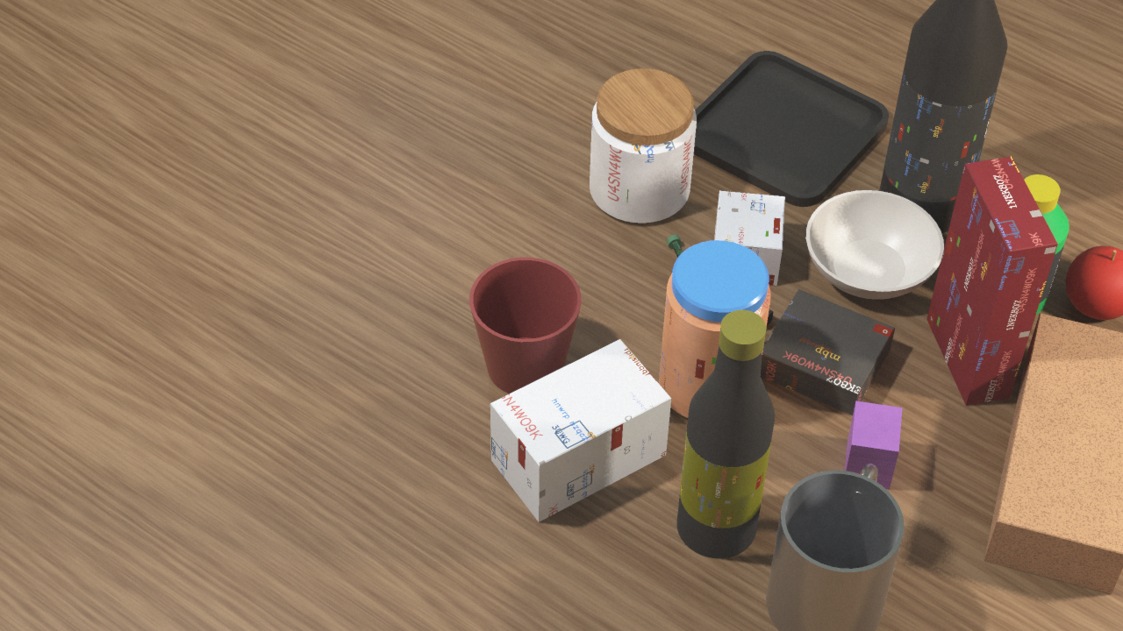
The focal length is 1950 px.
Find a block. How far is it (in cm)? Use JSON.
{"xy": [874, 440], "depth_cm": 145.4}
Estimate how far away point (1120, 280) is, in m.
1.558
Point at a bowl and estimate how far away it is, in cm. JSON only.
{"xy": [874, 244], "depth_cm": 164.4}
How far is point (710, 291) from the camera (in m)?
1.431
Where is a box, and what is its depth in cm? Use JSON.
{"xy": [579, 429], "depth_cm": 142.6}
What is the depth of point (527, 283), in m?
1.535
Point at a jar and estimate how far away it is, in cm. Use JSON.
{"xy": [701, 311], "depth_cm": 142.5}
